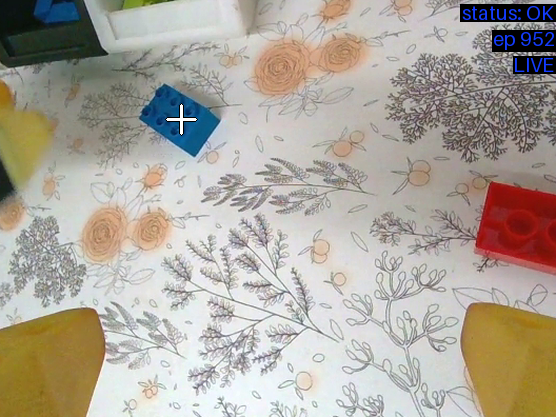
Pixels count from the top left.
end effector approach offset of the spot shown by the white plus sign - 19.8 centimetres
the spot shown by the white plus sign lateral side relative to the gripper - left
